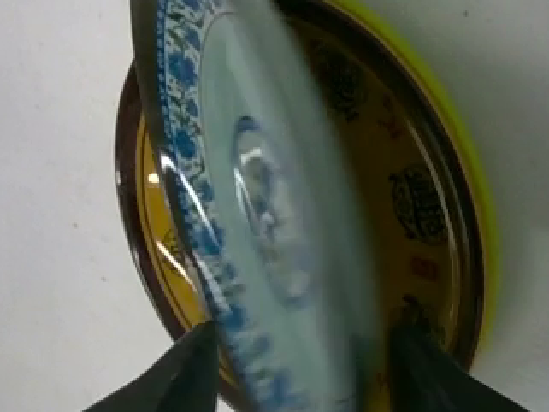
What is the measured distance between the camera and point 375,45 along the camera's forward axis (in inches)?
6.54

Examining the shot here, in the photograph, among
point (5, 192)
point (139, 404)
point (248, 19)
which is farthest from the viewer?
point (5, 192)

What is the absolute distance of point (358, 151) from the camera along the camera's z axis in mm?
189

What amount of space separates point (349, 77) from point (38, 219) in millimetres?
233

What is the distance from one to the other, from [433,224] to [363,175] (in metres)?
0.025

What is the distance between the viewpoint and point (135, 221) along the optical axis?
259mm

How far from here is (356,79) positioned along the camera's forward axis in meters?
0.180

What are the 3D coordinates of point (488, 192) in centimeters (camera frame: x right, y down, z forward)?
(5.8, -0.4, 17.9)

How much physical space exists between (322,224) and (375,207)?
2.30 inches

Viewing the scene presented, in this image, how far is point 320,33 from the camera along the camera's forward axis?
0.590 ft

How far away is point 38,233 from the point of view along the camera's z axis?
1.198 ft

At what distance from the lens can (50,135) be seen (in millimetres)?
323

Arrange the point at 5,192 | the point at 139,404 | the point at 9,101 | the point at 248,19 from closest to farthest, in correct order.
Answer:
the point at 139,404 → the point at 248,19 → the point at 9,101 → the point at 5,192

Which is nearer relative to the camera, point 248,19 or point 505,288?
point 248,19

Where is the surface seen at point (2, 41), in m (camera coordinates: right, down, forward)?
(-0.127, -0.077, 0.324)

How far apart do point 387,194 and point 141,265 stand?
116 mm

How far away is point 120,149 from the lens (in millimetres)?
251

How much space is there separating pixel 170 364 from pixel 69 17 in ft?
0.684

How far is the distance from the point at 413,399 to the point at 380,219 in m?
0.092

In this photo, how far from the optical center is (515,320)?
0.185m

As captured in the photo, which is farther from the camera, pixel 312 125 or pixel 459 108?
pixel 459 108

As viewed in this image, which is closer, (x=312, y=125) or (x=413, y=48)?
(x=312, y=125)

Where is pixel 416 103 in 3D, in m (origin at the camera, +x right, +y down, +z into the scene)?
(0.035, -0.025, 0.163)
